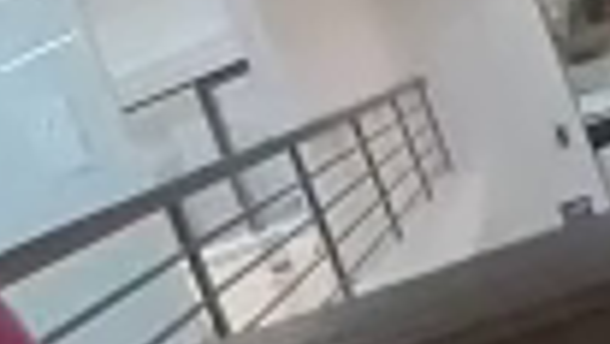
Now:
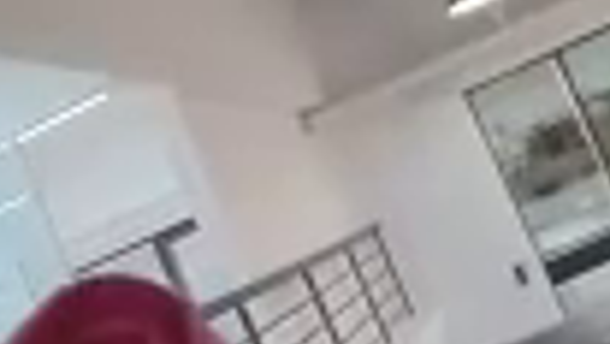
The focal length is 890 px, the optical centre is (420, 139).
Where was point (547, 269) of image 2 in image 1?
[589, 133]
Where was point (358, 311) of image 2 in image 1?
[401, 163]
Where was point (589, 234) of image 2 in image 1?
out of view
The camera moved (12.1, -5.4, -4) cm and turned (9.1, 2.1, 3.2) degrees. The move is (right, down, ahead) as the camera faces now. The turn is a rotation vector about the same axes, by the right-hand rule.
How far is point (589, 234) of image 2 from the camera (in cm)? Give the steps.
In image 1: out of view, so can't triangulate
Estimated depth ≈ 768.6 cm
